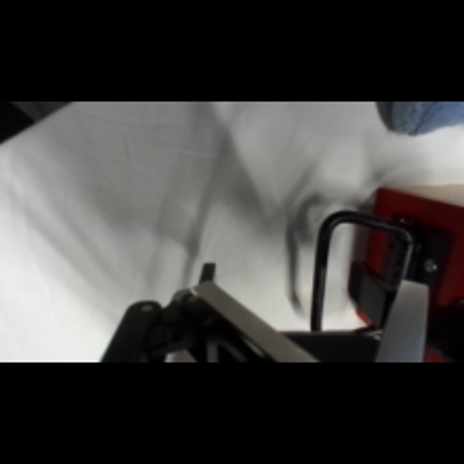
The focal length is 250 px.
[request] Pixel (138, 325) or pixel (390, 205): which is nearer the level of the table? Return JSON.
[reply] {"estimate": "pixel (390, 205)"}
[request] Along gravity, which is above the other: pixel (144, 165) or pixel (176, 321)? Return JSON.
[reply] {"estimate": "pixel (176, 321)"}
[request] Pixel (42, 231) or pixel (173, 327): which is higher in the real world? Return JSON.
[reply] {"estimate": "pixel (173, 327)"}
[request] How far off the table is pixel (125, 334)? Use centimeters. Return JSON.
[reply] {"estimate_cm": 10.4}
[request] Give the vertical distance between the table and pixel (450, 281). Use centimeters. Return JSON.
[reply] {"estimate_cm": 7.2}
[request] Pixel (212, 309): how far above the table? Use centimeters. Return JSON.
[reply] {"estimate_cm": 10.0}
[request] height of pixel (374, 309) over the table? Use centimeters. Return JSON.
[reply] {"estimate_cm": 8.3}
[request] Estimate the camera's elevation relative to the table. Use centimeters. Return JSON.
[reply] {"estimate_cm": 17.9}
